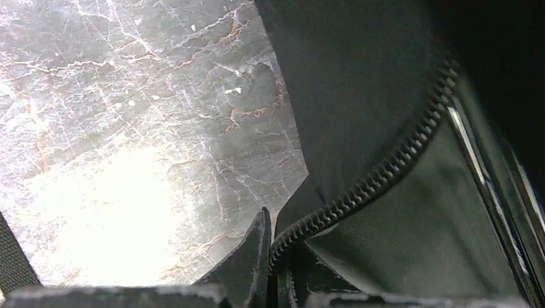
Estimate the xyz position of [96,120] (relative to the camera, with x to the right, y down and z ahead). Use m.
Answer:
(-0.098, -0.019, 0.210)

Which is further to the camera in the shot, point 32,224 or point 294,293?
point 32,224

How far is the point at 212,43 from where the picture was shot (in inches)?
8.63

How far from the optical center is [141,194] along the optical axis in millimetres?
216

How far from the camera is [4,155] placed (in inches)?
7.97

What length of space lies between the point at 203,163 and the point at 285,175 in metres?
0.050

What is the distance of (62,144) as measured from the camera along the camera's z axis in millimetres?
207

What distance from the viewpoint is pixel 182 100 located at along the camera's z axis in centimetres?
21.8

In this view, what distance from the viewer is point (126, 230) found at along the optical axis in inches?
8.47

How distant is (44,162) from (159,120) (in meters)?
0.066

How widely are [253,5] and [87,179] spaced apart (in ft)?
0.453

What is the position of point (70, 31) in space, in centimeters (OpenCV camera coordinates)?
(-10.9, -6.6, 20.6)

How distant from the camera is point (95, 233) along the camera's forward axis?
21.2cm

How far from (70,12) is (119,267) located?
5.69 inches

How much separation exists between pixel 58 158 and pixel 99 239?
51 mm

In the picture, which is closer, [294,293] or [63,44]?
[294,293]

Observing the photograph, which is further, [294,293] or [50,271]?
[50,271]

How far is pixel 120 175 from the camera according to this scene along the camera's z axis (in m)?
0.213

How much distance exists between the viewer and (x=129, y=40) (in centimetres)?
21.1

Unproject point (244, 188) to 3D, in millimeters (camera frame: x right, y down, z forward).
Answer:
(-17, 21, 226)

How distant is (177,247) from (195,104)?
8.5 cm
